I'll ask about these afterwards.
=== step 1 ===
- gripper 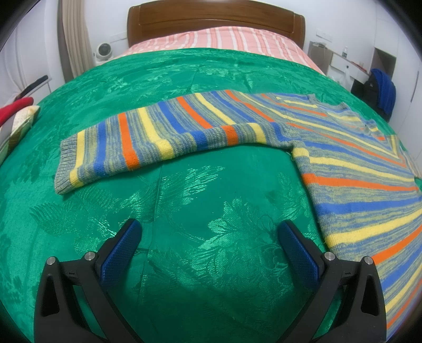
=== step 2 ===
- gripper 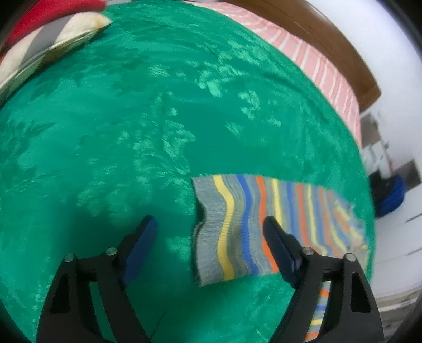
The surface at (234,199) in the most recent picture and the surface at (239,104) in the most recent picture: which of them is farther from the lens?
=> The surface at (239,104) in the most recent picture.
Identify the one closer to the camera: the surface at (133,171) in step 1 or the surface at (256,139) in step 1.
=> The surface at (133,171) in step 1.
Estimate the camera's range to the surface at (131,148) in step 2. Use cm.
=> 12.5 centimetres.
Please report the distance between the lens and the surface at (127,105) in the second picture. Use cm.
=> 13.6 centimetres.
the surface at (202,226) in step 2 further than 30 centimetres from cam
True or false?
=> False.
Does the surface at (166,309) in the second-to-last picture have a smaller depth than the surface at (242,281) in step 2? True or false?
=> True.
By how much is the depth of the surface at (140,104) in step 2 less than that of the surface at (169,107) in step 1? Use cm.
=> 4.3 centimetres.
